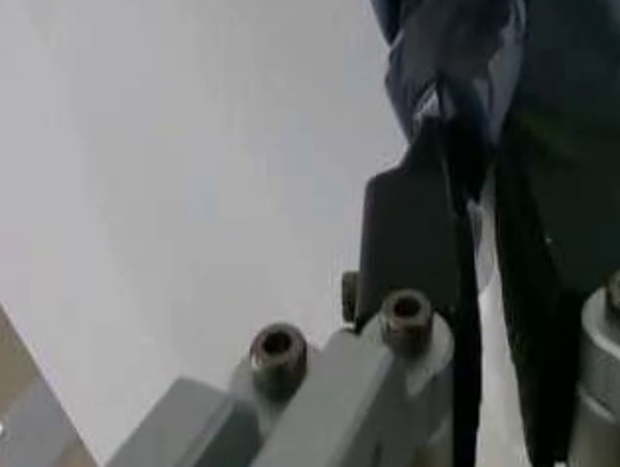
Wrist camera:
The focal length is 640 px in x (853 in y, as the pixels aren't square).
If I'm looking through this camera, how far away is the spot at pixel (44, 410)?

About 213.1 cm.

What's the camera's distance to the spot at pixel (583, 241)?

About 9.9 cm.

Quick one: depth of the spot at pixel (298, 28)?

About 23.7 cm.

